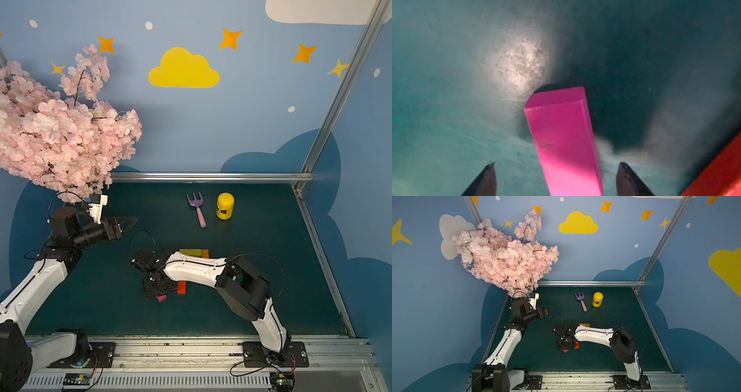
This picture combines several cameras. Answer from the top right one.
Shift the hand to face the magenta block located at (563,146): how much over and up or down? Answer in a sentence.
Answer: Shift 5 mm to the right and 18 mm up.
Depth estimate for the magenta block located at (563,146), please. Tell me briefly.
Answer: Around 91 mm.
